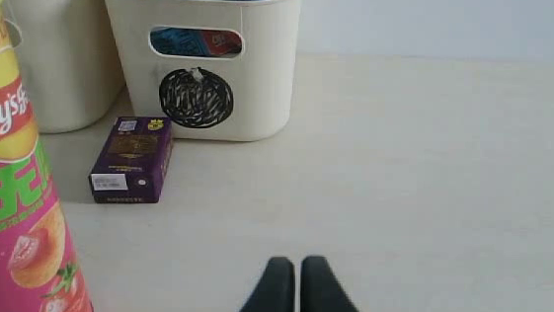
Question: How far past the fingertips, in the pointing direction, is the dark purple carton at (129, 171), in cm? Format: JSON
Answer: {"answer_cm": 25.7}

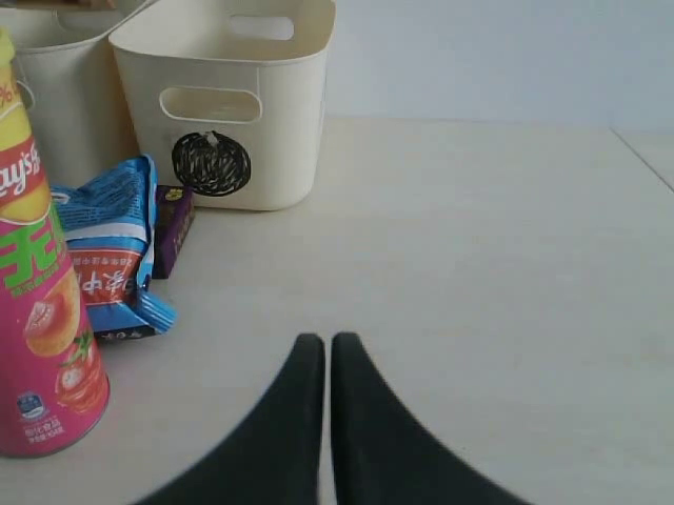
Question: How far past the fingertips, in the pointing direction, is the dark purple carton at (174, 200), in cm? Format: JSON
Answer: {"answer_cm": 31.3}

